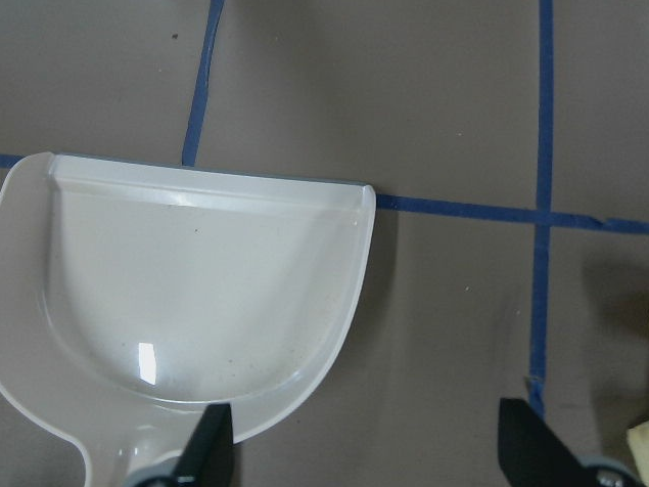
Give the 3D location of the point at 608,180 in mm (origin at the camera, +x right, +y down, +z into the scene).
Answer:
(180, -40, 295)

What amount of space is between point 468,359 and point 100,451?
0.712ft

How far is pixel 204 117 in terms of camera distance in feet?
1.038

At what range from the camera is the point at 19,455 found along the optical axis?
28.3 cm

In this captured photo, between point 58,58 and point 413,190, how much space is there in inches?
10.38

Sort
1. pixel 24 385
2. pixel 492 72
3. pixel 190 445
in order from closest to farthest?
pixel 190 445 < pixel 24 385 < pixel 492 72

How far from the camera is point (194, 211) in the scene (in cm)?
30.0

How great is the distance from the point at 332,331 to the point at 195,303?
8.7 cm

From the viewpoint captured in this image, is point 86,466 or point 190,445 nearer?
point 190,445

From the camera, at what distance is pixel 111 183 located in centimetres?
30.2

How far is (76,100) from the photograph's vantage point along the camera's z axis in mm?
325

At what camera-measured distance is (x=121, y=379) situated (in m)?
0.285

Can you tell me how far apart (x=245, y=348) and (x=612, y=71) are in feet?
0.976

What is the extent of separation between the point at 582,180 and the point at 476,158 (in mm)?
67

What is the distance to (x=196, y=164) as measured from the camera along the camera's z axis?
30.9 cm

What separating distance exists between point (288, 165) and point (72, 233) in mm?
143

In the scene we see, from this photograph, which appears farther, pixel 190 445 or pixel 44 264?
pixel 44 264

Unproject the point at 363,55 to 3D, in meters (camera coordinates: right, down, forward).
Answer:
(0.026, -0.127, 0.319)

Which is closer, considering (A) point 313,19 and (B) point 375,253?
(B) point 375,253

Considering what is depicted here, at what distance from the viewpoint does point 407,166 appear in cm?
30.3

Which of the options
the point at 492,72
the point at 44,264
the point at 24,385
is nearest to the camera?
the point at 24,385

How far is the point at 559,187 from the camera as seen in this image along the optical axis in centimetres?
29.6

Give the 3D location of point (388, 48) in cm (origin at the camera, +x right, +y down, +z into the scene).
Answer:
(4.4, -13.2, 31.9)
